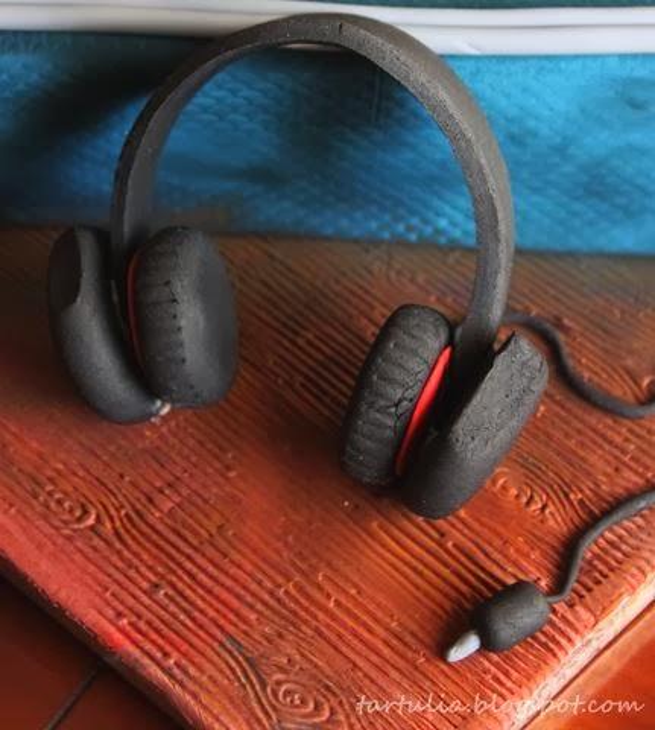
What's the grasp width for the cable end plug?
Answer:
1.1 centimeters
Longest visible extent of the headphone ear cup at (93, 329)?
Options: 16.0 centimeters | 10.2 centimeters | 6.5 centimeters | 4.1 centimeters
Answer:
4.1 centimeters
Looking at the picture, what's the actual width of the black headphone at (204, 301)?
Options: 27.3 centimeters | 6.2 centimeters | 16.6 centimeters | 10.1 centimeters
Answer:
10.1 centimeters
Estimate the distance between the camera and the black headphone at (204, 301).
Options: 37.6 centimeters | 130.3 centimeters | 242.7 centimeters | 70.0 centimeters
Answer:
37.6 centimeters
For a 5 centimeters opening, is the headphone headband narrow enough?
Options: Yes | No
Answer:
No
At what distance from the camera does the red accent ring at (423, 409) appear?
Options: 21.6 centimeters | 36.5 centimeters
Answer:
36.5 centimeters
